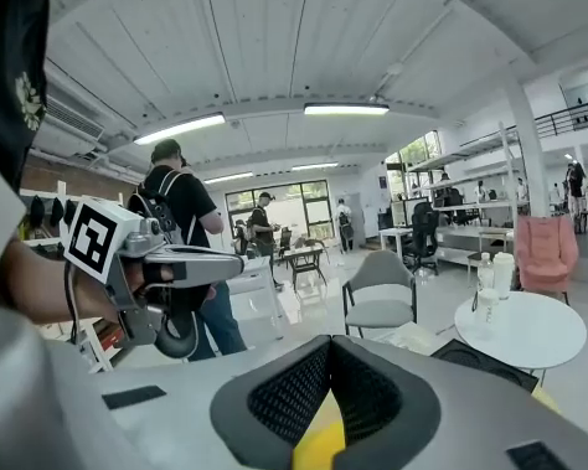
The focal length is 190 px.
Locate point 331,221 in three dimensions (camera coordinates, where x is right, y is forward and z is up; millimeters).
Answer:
(1024, 5061, 381)

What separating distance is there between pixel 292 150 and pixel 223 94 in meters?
2.313

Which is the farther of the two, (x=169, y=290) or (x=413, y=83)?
(x=413, y=83)

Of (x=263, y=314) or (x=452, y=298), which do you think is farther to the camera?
(x=263, y=314)

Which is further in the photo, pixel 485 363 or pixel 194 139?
pixel 194 139

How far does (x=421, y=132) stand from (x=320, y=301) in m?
3.857

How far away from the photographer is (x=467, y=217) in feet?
10.149

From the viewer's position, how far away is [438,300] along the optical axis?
1682mm

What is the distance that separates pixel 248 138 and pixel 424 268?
403.3cm

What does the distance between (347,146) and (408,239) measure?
2.707 meters

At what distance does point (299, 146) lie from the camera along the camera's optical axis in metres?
4.200

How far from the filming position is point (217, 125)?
2.845 metres

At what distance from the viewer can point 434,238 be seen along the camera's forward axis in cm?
231.5

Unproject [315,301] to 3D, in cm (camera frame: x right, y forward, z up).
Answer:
(29.8, 264.0, -98.0)

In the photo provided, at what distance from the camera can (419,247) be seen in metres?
2.368

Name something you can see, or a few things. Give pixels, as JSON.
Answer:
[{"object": "box", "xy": [315, 455]}]

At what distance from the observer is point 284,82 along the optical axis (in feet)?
6.719

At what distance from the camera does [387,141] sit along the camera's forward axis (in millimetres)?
4108
